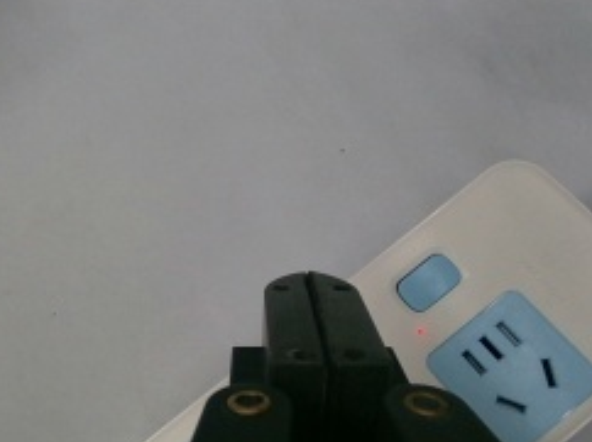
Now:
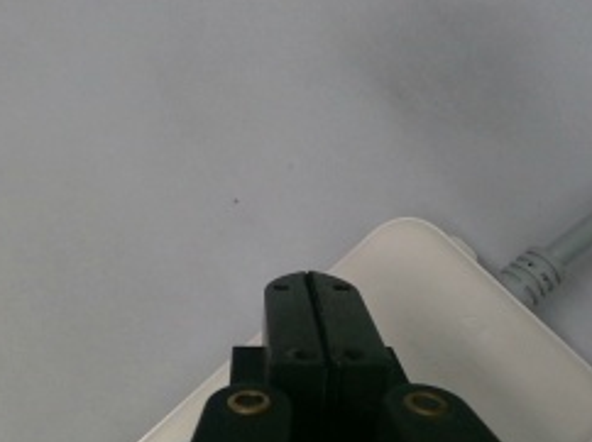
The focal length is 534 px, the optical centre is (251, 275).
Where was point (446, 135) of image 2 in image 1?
[532, 105]
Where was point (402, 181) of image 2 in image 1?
[493, 141]
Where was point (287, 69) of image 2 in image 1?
[389, 41]
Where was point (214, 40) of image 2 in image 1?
[321, 11]
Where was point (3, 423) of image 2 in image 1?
[119, 335]
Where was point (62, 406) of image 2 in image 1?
[177, 321]
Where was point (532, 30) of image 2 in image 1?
out of view
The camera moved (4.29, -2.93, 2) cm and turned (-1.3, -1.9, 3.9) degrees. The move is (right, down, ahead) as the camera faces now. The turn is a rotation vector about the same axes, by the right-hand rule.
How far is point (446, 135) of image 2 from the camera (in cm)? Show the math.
In image 1: (532, 105)
Lens distortion: small
With the camera's turn undone = (532, 105) rotated by (1.3, 1.9, -3.9) degrees = (544, 68)
Shift in x = 544 - 446 = 98 px
Pixels from centre = 544 - 251 = 293 px
Depth = (focal length * move right - pixels from centre * move ahead) / shift = (534 * 4.29 - 293 * 2) / 98 = (2290.86 - 586) / 98 = 1704.86 / 98 = 17.4 cm
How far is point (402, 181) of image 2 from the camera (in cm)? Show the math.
In image 1: (493, 141)
Lens distortion: small
With the camera's turn undone = (493, 141) rotated by (1.3, 1.9, -3.9) degrees = (506, 109)
Shift in x = 506 - 402 = 104 px
Pixels from centre = 506 - 251 = 255 px
Depth = (focal length * move right - pixels from centre * move ahead) / shift = (534 * 4.29 - 255 * 2) / 104 = (2290.86 - 510) / 104 = 1780.86 / 104 = 17.1 cm
